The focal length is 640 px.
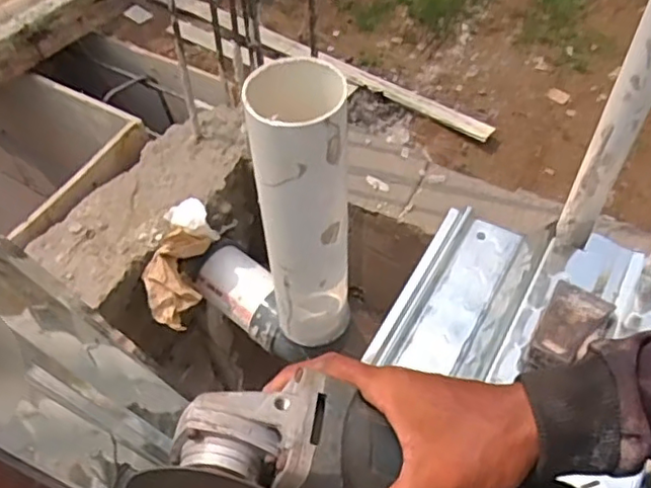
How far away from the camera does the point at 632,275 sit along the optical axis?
25.08 inches

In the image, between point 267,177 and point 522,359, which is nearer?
point 267,177

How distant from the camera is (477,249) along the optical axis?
2.305 feet

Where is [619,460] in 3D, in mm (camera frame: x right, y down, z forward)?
(150, 111, 326)

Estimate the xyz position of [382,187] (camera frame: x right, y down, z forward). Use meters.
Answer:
(0.066, -0.066, 0.750)

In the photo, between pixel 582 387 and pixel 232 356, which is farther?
pixel 232 356

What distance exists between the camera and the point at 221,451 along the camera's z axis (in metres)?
0.31

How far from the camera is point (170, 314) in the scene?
71.0cm

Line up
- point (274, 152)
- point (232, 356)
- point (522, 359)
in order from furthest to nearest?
1. point (232, 356)
2. point (522, 359)
3. point (274, 152)

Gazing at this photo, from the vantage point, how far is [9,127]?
3.640 feet

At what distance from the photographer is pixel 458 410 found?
333mm

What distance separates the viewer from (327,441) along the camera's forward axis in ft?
1.06

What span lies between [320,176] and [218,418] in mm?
218

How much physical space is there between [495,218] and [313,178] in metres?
0.32

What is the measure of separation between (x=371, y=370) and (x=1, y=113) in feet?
3.20

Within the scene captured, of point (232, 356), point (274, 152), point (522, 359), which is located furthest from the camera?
point (232, 356)

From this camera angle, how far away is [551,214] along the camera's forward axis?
71.0 centimetres

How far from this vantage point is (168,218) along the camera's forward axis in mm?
732

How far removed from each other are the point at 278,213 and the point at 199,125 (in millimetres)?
380

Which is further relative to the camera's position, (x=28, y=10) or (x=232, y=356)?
(x=232, y=356)

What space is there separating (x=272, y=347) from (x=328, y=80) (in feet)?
1.21

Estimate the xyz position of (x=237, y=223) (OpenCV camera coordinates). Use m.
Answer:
(-0.114, -0.027, 0.817)
